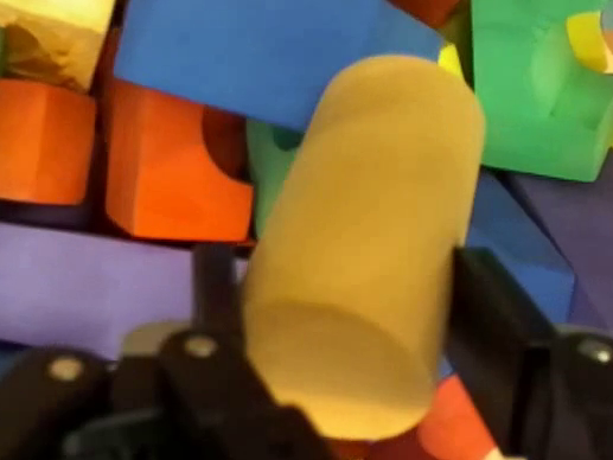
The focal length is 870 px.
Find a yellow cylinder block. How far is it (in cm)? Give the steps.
Location: (374, 198)
Edge pixels: (264, 226), (451, 264)
Apparent span = sqrt((451 - 264)**2 + (264 - 226)**2) = 191 px
Actual span ~ 3.6 cm
Depth = focal length * actual span / apparent span = 870 * 3.6 / 191 = 16.4 cm
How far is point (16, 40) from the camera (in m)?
0.266
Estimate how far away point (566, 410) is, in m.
0.112
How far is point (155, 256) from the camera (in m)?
0.278
